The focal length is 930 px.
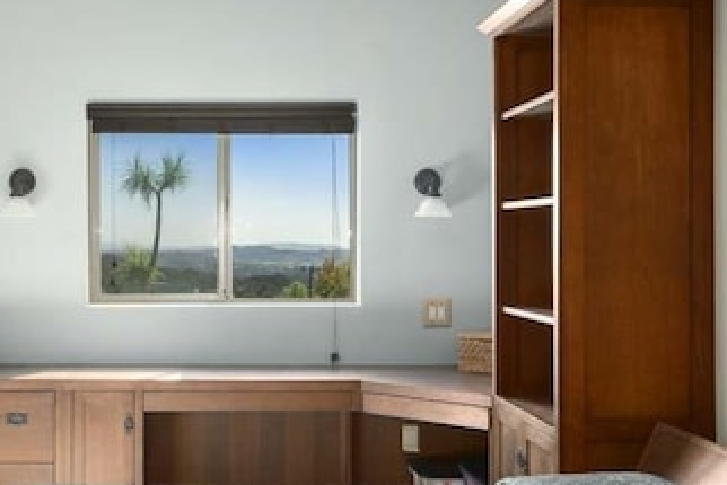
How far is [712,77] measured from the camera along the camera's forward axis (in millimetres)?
2720

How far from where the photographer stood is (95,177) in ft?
13.3

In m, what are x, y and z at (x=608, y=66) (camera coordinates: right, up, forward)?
(0.67, 0.49, 2.71)

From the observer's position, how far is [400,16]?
13.6 ft

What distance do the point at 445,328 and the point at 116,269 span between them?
4.87 ft

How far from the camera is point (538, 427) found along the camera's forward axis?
9.35 ft

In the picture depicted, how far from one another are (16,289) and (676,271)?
266 centimetres

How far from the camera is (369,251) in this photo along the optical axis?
4.13 meters

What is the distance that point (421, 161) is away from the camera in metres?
4.16

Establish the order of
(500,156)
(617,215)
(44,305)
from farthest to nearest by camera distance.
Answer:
(44,305), (500,156), (617,215)

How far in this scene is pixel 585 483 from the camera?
2142 millimetres

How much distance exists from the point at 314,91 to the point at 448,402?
1490 millimetres

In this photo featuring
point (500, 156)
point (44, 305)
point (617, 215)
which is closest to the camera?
point (617, 215)

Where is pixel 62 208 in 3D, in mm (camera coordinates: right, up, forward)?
(-1317, 149, 3945)

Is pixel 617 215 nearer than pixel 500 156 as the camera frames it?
Yes

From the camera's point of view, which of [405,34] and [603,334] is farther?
[405,34]

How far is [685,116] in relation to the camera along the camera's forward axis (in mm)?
2732

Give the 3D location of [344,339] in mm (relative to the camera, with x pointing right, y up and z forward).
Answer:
(-91, -426, 4117)

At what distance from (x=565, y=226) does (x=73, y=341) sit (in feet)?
7.43

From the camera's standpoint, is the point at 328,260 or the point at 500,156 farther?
the point at 328,260

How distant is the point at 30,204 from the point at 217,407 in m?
1.25

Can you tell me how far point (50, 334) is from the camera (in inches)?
155

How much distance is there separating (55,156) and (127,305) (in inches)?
28.6
